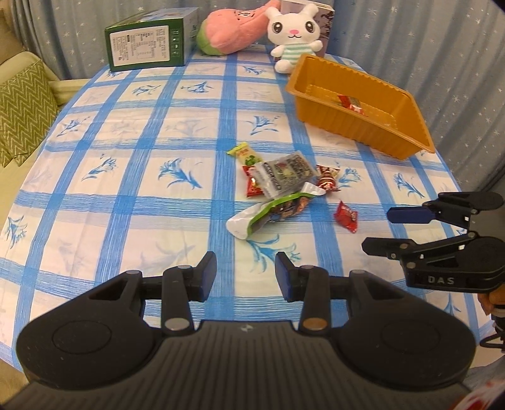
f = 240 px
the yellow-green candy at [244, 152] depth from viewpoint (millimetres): 310
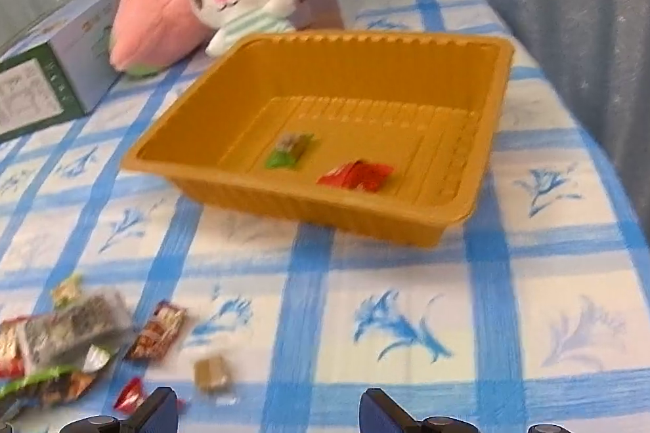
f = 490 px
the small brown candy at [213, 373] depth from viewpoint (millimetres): 295
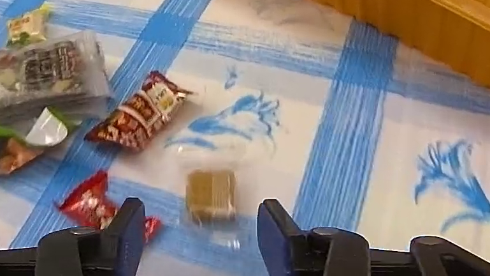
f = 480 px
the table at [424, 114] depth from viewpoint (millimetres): 218
